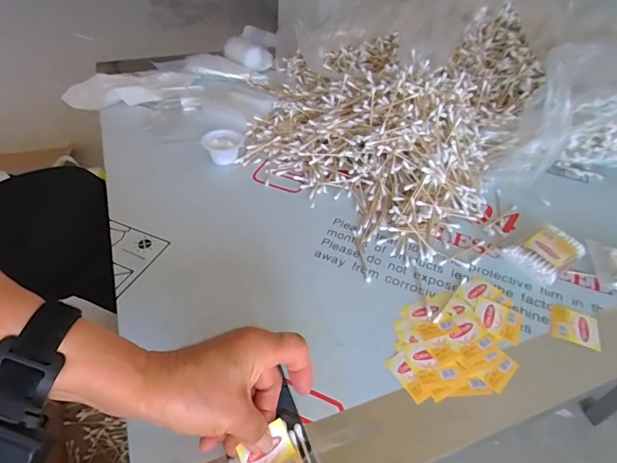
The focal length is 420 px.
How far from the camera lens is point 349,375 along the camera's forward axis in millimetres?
355

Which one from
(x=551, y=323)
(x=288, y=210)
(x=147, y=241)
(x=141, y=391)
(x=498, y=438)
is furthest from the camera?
(x=498, y=438)

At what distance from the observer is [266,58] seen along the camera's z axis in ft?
2.468

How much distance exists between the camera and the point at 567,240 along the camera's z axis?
0.456 meters

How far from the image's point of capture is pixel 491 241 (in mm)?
472

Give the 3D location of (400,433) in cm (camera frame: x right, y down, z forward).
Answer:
(7.1, 15.6, 32.4)

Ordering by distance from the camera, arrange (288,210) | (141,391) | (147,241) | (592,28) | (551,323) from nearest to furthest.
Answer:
(141,391) → (551,323) → (147,241) → (288,210) → (592,28)

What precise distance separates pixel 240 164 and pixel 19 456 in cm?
39.4

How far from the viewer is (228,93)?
0.661 meters

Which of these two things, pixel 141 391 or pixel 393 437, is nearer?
pixel 141 391

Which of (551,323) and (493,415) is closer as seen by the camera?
(493,415)

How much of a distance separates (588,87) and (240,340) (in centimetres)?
50.3

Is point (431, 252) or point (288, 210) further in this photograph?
point (288, 210)

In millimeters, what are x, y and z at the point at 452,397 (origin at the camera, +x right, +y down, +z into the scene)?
(120, 137, 346)

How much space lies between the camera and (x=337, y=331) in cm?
38.4

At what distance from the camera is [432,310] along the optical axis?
15.84 inches

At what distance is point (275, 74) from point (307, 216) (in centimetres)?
34.4

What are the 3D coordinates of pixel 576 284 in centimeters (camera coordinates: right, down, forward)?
(28.4, 5.6, 44.3)

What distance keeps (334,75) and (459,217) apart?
26.8 centimetres

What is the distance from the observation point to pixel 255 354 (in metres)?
0.279

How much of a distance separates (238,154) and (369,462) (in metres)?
0.398

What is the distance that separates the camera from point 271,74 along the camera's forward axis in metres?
0.726

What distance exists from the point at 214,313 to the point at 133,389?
0.163 metres
